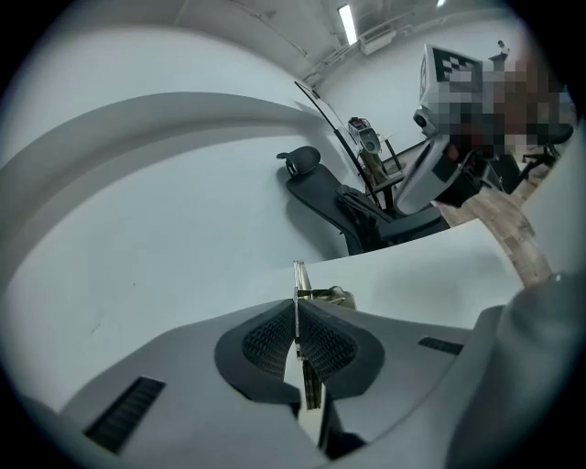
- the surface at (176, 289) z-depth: 305 millimetres
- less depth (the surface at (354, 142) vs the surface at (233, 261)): The surface at (233, 261)
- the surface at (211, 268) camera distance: 396 millimetres
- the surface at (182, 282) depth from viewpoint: 324 millimetres
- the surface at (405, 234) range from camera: 433 millimetres
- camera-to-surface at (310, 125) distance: 1567 millimetres
